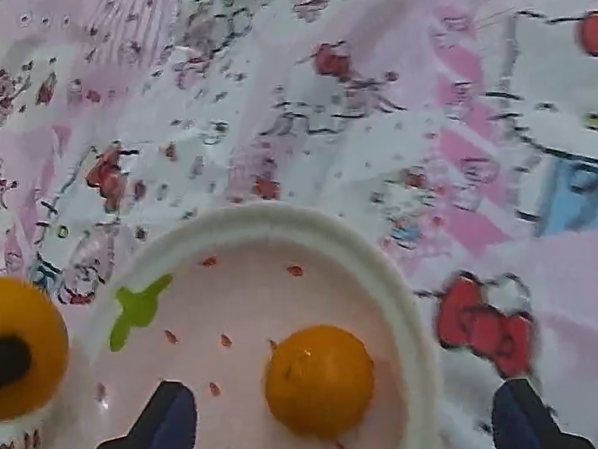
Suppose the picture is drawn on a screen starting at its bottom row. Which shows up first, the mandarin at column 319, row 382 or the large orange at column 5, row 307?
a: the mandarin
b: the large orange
a: the mandarin
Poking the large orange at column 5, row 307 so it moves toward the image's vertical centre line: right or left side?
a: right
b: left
b: left
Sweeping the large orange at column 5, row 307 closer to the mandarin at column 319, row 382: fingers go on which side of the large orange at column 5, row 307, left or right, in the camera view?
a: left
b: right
a: left
